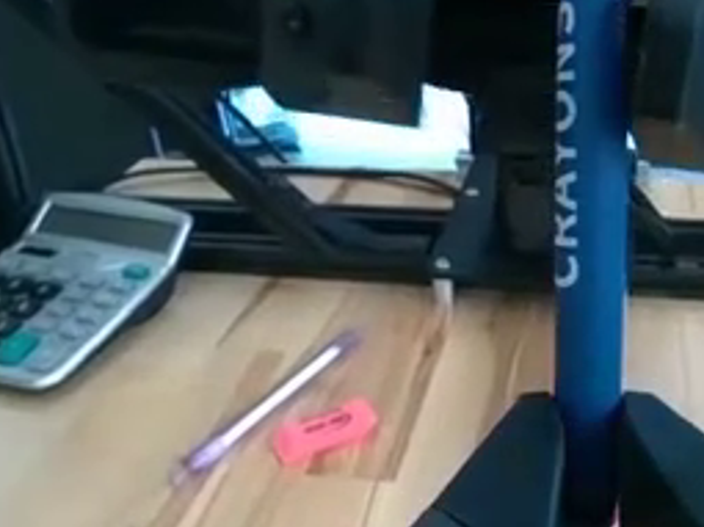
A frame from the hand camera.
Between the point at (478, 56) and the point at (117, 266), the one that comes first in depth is the point at (478, 56).
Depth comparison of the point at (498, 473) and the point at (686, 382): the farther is the point at (686, 382).
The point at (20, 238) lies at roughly 24.0 in from the camera.
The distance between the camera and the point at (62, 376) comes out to 19.6 in.
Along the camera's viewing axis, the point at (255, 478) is 16.7 in out.
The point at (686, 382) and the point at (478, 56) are 13.5 in apart.
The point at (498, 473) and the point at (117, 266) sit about 20.2 in from each other.
